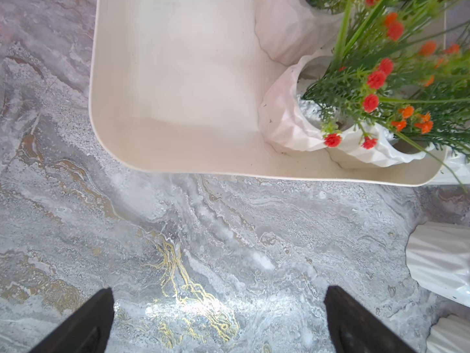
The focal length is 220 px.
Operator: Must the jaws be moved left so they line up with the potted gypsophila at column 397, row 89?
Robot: No
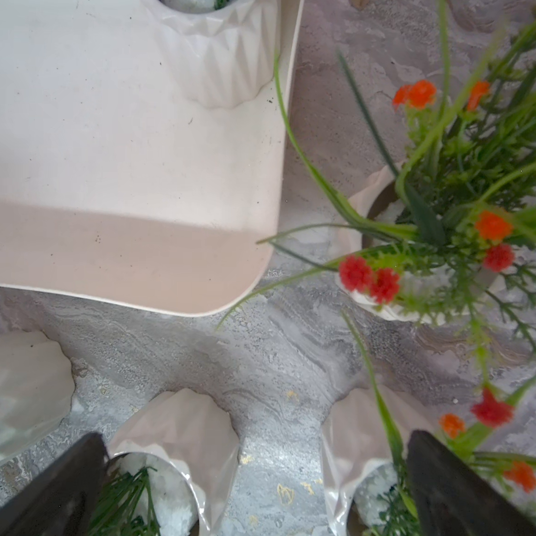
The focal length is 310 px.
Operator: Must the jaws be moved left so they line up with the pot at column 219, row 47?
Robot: Yes
